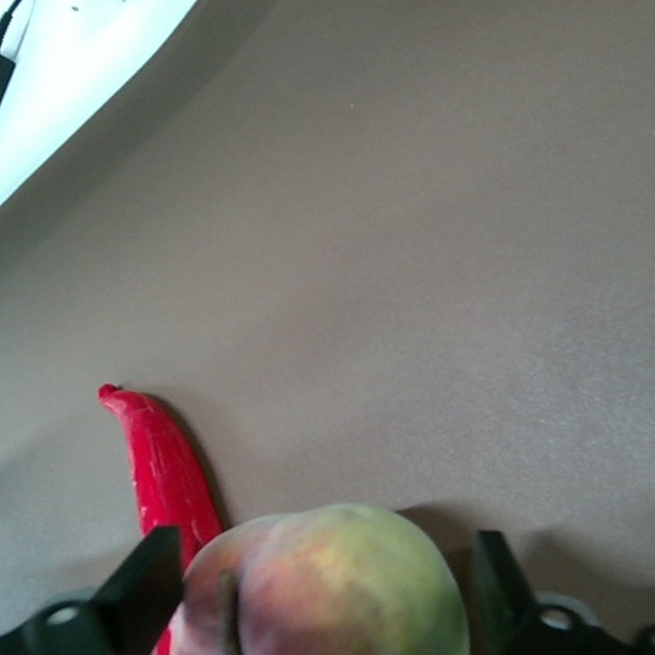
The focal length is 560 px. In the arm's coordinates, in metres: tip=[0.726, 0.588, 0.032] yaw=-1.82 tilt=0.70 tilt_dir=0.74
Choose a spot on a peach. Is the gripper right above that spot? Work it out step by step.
Peach: at (339, 599)
Spot straight below the gripper: (334, 546)
Gap right in the image ≈ 0.021 m
Gap up in the image ≈ -0.009 m
Image right, in the arm's axes = (cos(yaw), sin(yaw)) = (cos(-1.82), sin(-1.82)) = (-0.247, -0.969)
Image up, in the arm's axes = (-sin(yaw), cos(yaw)) = (0.969, -0.247)
Move = gap right × image right + gap up × image up = 0.021 × (-0.247, -0.969) + (-0.009) × (0.969, -0.247) = (-0.014, -0.018) m
Target = tip + move = (0.726, 0.588) + (-0.014, -0.018) = (0.712, 0.570) m
Distance to move = √((-0.014)² + (-0.018)²) = 0.023 m
Lined up (within 0.02 m)? 0.023 ≥ 0.02, so no
